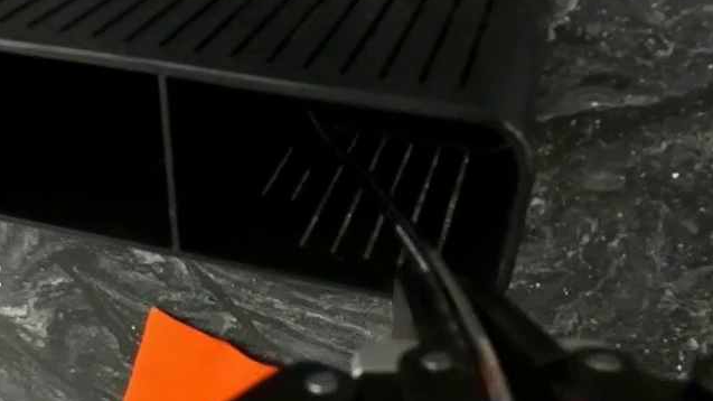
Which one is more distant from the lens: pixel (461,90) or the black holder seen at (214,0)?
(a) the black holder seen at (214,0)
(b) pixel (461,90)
a
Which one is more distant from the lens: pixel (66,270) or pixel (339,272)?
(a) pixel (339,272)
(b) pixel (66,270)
b
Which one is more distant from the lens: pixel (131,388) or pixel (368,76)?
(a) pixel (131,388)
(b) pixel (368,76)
a
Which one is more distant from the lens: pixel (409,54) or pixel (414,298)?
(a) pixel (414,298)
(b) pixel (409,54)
b
